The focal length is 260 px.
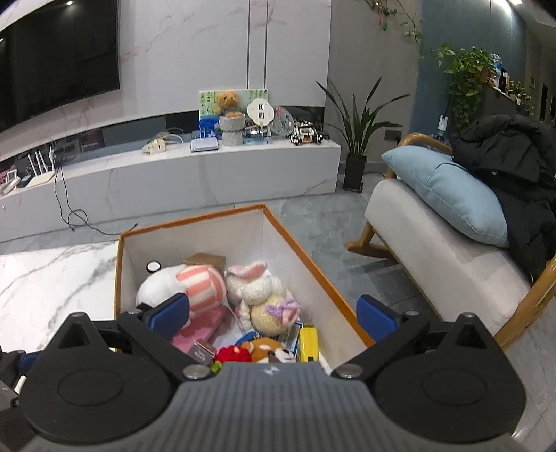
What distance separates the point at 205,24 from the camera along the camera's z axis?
3.212 feet

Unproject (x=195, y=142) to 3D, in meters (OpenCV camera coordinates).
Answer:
(-0.425, -0.495, 1.281)

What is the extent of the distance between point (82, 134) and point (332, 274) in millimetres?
1528

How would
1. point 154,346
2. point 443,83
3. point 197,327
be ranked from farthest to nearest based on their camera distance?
point 443,83 > point 197,327 > point 154,346

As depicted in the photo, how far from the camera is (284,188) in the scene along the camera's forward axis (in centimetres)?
141.0

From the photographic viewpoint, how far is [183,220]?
333mm

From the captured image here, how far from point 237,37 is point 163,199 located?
0.954 meters

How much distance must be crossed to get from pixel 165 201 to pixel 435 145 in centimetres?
123.5

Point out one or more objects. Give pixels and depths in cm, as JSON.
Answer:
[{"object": "marble TV console", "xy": [209, 174], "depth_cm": 124.6}, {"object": "potted plant", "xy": [358, 139], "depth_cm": 140.1}, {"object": "blue cushion", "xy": [452, 195], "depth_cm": 45.8}, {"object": "dog", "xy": [198, 285], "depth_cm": 26.3}, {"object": "box", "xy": [195, 221], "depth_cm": 34.0}]

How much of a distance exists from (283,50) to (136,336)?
1525 mm

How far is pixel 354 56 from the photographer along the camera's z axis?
1.262 m

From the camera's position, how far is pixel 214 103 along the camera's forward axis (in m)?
1.237

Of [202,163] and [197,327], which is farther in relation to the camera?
[202,163]

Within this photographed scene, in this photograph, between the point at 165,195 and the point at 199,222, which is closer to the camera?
the point at 199,222

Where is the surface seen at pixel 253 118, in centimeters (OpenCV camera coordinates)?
(-11.4, -62.2, 128.1)

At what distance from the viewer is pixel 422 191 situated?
57.6 cm

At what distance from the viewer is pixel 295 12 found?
41.09 inches

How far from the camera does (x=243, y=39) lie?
1.090 meters
